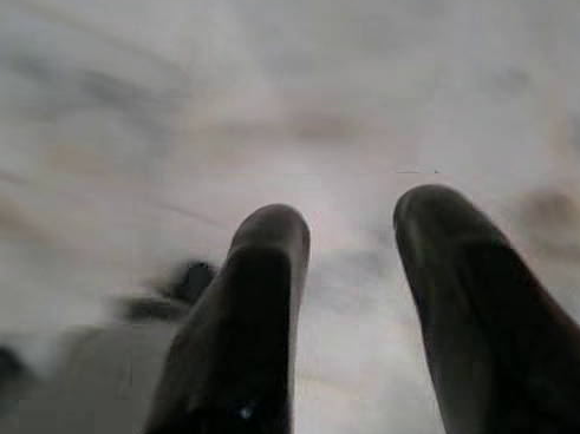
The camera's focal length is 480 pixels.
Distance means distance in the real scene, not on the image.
Q1. how far away is the spot at pixel 541,56 from the spot at pixel 315,398
Roughly is fine.
A1. around 27 inches

Q2. How far back from the lens is the spot at pixel 182,232? Roughly is fine.
A2. around 24 inches

Q3. The spot at pixel 352,362 to the spot at pixel 170,251, how far? Roughly is fine.
A3. around 11 inches

Q4. Of the two, the spot at pixel 170,251 and the spot at pixel 228,270, which is closest to the camera?
A4. the spot at pixel 228,270

Q5. Which one is closer up, the spot at pixel 315,398 or the spot at pixel 541,56?
A5. the spot at pixel 315,398

Q6. Compute the depth of the spot at pixel 207,30 in camera coordinates. Roughly is fine.
A6. around 25 inches

Q7. How much distance separates the camera from the spot at pixel 352,362? Roughly is fine.
A7. around 25 inches

Q8. Measure the spot at pixel 182,232 to the spot at pixel 228,270, straight line. Roughly is fine.
A8. around 22 inches

